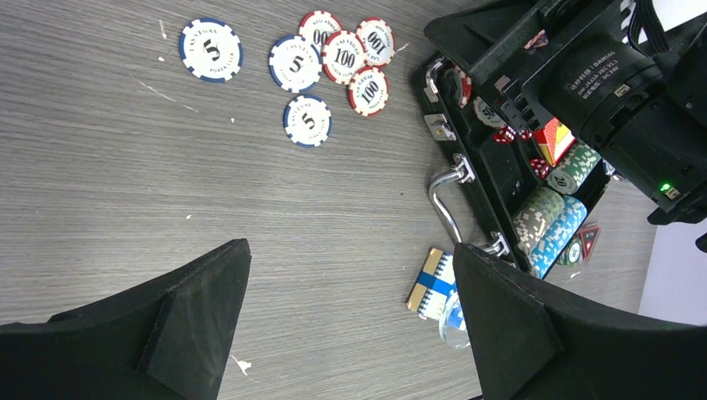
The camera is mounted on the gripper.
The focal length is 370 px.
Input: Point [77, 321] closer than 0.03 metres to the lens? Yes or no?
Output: No.
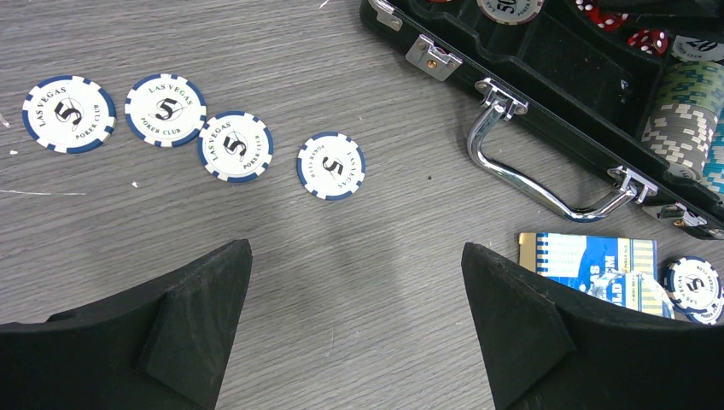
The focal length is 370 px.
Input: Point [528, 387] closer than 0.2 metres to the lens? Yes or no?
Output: Yes.
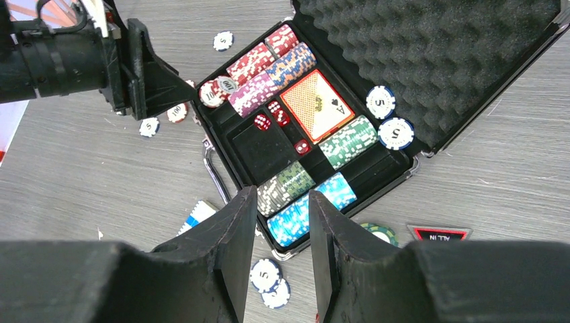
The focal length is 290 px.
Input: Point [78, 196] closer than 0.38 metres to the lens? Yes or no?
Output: No.
